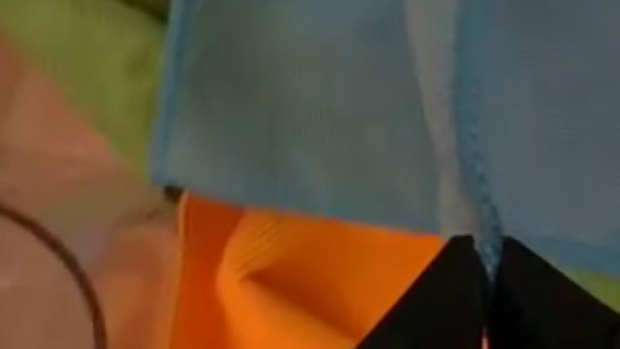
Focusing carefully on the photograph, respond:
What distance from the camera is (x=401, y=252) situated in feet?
0.75

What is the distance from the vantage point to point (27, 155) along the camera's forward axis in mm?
243

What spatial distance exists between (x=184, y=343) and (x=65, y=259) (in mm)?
58

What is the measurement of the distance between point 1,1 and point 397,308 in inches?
6.95

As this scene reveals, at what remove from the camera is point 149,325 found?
0.811 feet

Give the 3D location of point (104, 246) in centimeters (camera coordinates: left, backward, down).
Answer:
(6.9, -24.5, 2.5)

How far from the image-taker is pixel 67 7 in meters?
0.21

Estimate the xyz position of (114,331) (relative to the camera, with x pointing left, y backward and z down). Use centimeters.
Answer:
(6.6, -24.9, 5.4)

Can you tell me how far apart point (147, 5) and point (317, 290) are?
0.341 feet

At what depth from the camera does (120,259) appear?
24.5 cm

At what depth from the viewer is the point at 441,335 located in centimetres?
6.9

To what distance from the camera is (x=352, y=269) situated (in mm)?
229

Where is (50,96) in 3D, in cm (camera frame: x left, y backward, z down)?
(8.5, -24.0, -2.7)

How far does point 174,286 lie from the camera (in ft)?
0.73

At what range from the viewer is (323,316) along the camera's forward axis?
0.23 m

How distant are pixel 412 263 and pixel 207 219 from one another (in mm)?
69

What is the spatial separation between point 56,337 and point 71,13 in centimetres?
11.3
